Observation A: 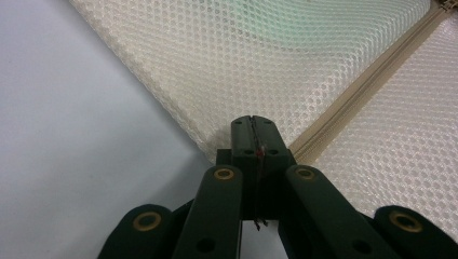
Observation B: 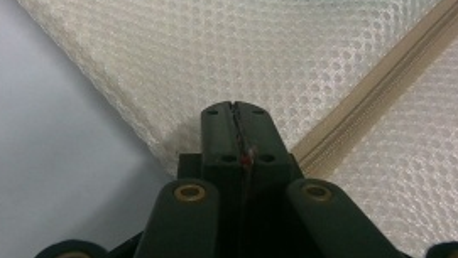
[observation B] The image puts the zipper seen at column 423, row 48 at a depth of 145 millimetres.
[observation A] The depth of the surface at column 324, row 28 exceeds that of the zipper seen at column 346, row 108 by 27 millimetres.
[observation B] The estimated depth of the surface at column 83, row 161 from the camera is 104 millimetres.
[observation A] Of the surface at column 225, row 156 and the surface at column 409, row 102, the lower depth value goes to the surface at column 225, row 156.
